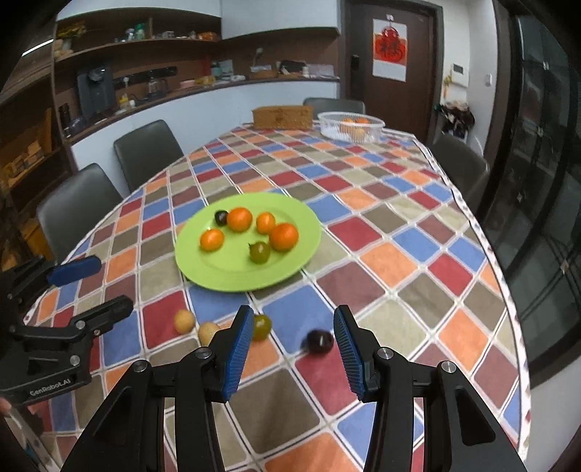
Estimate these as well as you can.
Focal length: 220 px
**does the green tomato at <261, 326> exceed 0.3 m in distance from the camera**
no

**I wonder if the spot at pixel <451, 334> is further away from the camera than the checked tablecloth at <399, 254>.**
no

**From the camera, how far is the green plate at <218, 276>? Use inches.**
10.6

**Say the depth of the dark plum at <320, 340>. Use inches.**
7.9

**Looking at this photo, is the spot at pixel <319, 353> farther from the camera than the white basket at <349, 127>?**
no

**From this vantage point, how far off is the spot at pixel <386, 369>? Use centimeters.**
6.6

